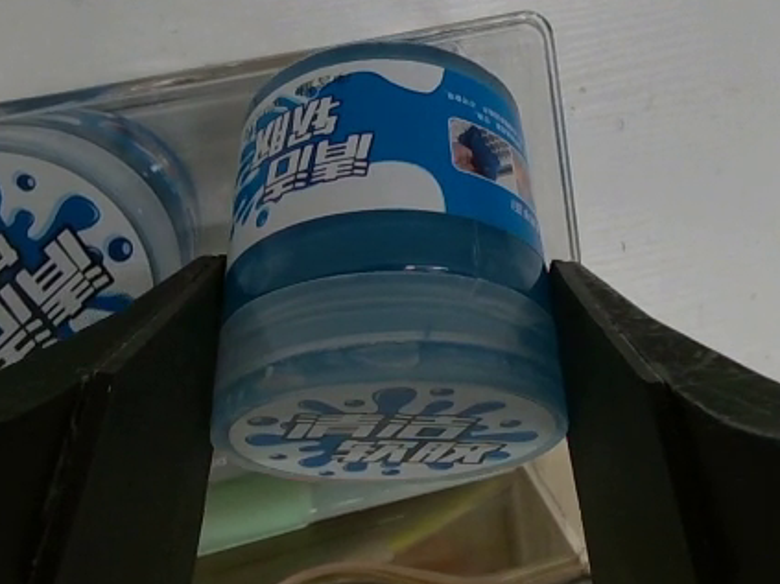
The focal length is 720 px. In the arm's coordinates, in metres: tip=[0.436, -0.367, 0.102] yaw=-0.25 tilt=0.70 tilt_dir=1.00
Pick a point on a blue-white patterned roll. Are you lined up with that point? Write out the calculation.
Blue-white patterned roll: pixel (382, 279)
Spot straight below the gripper: (395, 274)
Gap right in the image ≈ -0.010 m
Gap up in the image ≈ 0.012 m
Image right, in the arm's axes = (cos(yaw), sin(yaw)) = (cos(-0.25), sin(-0.25)) = (0.969, -0.247)
Image up, in the arm's axes = (-sin(yaw), cos(yaw)) = (0.247, 0.969)
Move = gap right × image right + gap up × image up = -0.010 × (0.969, -0.247) + 0.012 × (0.247, 0.969) = (-0.007, 0.014) m
New position = tip + move = (0.436, -0.367) + (-0.007, 0.014) = (0.429, -0.353) m
Distance to move = √((-0.007)² + 0.014²) = 0.016 m
Lined up (within 0.02 m)? 0.016 < 0.02, so yes
